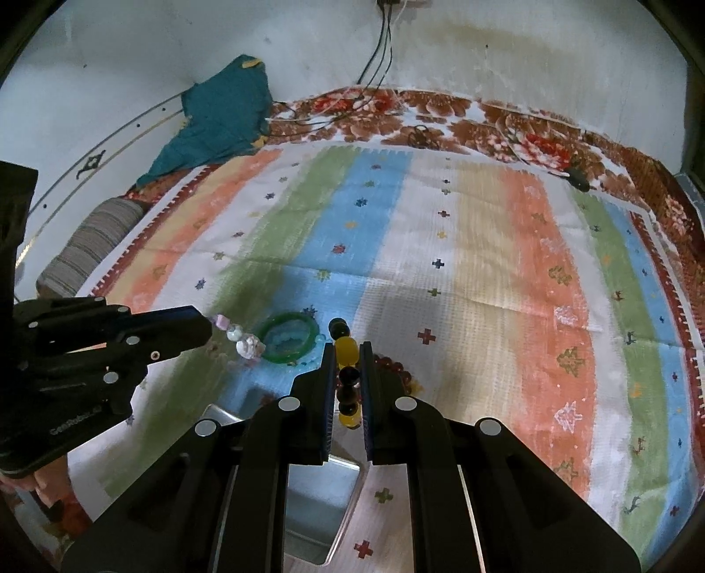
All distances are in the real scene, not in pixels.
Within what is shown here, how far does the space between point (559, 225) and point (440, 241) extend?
256mm

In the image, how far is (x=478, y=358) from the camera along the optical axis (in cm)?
26.1

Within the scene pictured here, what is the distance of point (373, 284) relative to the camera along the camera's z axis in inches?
13.34

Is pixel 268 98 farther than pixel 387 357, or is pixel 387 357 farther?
pixel 268 98

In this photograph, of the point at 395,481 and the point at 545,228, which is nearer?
the point at 395,481

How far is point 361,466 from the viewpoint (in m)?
0.212

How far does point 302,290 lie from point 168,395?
228 millimetres

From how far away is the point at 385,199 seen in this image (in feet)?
1.484

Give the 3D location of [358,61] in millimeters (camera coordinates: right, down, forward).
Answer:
(22, -758, 670)

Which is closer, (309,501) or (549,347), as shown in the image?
(309,501)

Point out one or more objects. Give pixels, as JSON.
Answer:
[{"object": "pale bead strand", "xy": [240, 336]}]

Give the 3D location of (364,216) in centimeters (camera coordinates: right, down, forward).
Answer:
(2.0, -11.7, 42.9)

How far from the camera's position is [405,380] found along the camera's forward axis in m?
0.258

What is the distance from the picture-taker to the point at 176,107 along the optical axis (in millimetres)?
790

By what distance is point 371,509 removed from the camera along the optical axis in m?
0.180

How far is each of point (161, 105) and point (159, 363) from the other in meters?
1.108

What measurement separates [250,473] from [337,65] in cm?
103.7

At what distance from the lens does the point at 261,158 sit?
63.3 cm
